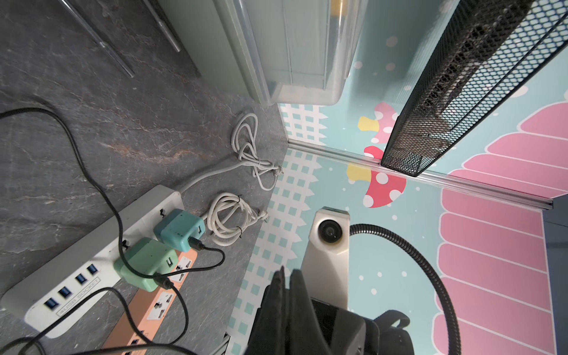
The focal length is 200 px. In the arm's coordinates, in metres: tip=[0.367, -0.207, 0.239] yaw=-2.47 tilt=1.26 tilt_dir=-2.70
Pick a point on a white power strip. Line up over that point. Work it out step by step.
White power strip: pixel (80, 271)
Where the gripper would land: (5, 183)
Gap right in the picture ~ -0.016 m (as if seen from straight overhead; perspective puts the point's pixel right of the landing spot)
Gap up in the picture ~ -0.079 m
Picture right, in the arm's axes = (cos(yaw), sin(yaw)) = (cos(-2.47), sin(-2.47)) = (-0.783, -0.622)
Picture up, in the arm's axes = (-sin(yaw), cos(yaw)) = (0.622, -0.783)
Move = gap right * picture right + gap up * picture up = -0.016 * (-0.783, -0.622) + (-0.079) * (0.622, -0.783) = (-0.037, 0.072) m
New position = tip + move = (0.367, -0.207) + (-0.037, 0.072) = (0.330, -0.135) m
Length of the move = sqrt((-0.037)**2 + 0.072**2) = 0.081 m
Lined up to begin with (within 0.02 m)? 0.081 >= 0.02, so no
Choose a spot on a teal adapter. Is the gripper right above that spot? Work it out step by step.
Teal adapter: pixel (182, 226)
Where the gripper would land: (5, 183)
Gap right in the picture ~ 0.066 m
Gap up in the picture ~ -0.108 m
Picture right, in the arm's axes = (cos(yaw), sin(yaw)) = (cos(-2.47), sin(-2.47)) = (-0.783, -0.622)
Picture up, in the arm's axes = (-sin(yaw), cos(yaw)) = (0.622, -0.783)
Move = gap right * picture right + gap up * picture up = 0.066 * (-0.783, -0.622) + (-0.108) * (0.622, -0.783) = (-0.119, 0.044) m
New position = tip + move = (0.367, -0.207) + (-0.119, 0.044) = (0.248, -0.163) m
Length of the move = sqrt((-0.119)**2 + 0.044**2) = 0.127 m
Lined up (within 0.02 m)? 0.127 >= 0.02, so no
